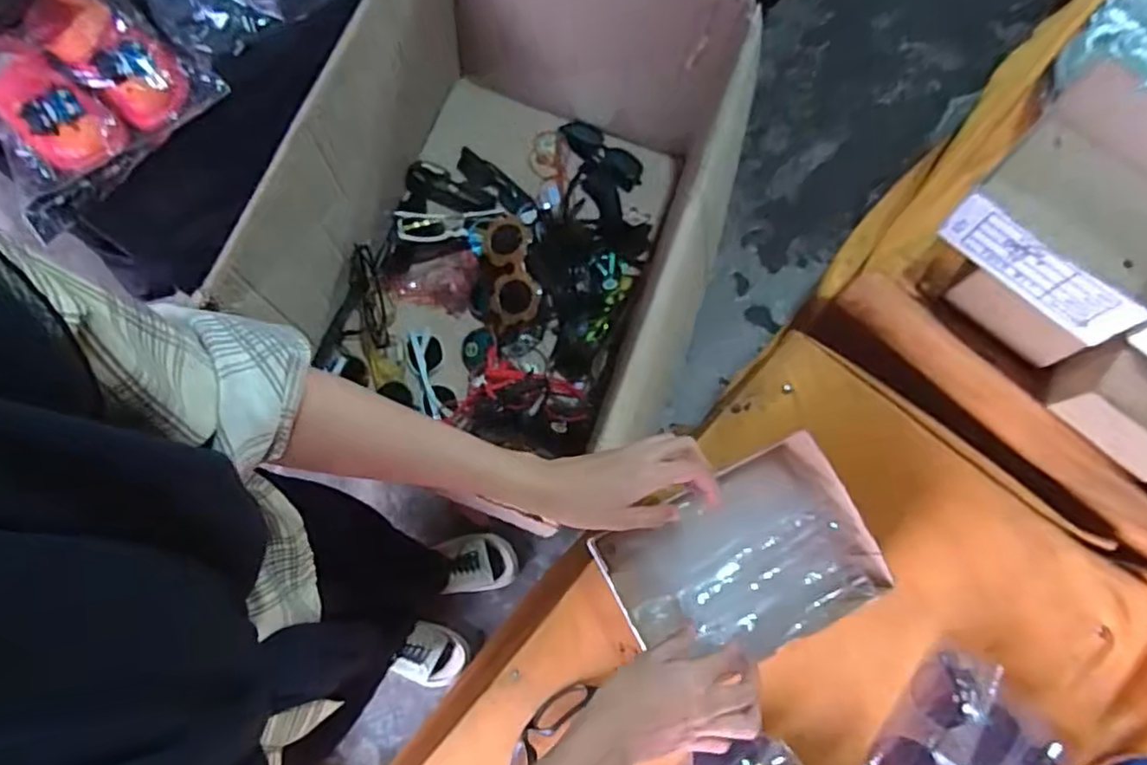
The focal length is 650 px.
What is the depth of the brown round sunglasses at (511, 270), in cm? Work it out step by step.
Opposite edges: (501, 215), (515, 333)
Actual size ~ 14.1 cm
Size in pixels = sqrt((515 - 501)**2 + (333 - 215)**2) = 119 px
Depth = focal length * actual size / size in pixels = 650 * 14.1 / 119 = 77.0 cm
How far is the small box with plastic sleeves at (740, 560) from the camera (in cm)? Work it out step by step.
Opposite edges: (628, 626), (856, 506)
Actual size ~ 21.7 cm
Size in pixels = sqrt((856 - 628)**2 + (626 - 506)**2) = 258 px
Depth = focal length * actual size / size in pixels = 650 * 21.7 / 258 = 54.7 cm
